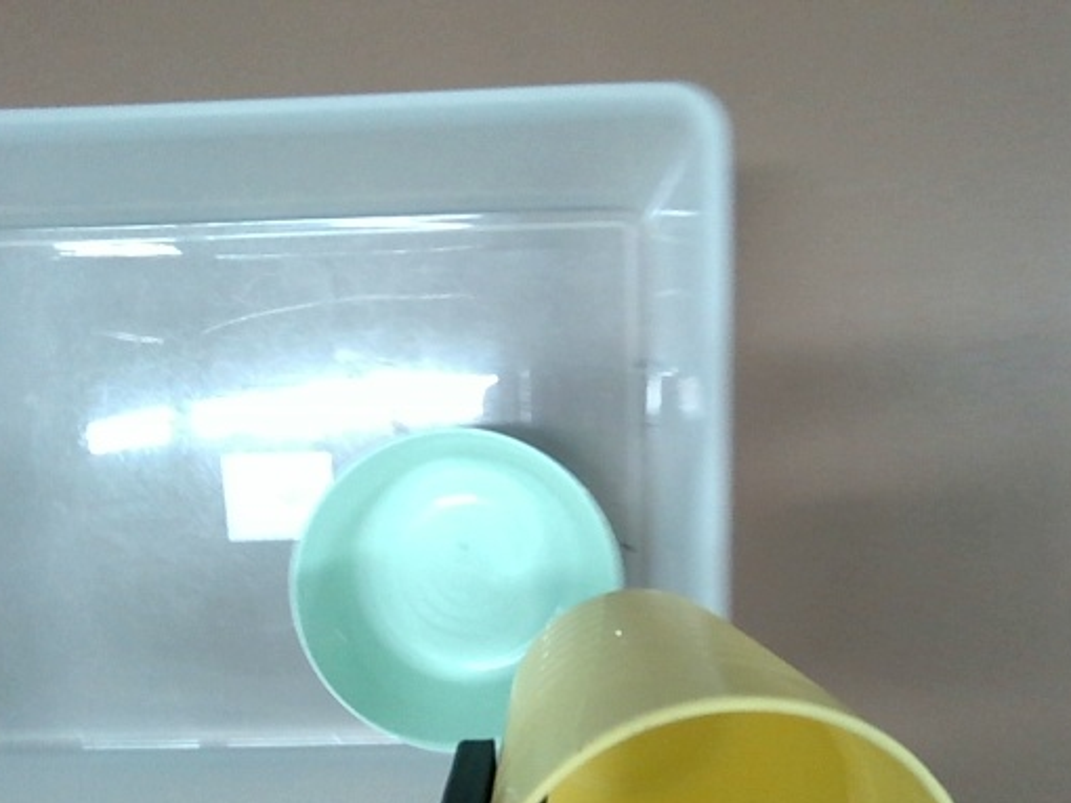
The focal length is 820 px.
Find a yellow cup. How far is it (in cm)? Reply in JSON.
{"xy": [696, 757], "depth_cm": 19.9}
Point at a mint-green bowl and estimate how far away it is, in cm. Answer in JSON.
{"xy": [439, 556], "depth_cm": 33.9}
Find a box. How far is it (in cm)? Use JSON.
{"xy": [154, 316], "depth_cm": 32.6}
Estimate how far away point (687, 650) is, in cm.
14.5
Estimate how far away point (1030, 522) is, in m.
0.334
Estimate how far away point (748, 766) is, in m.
0.191
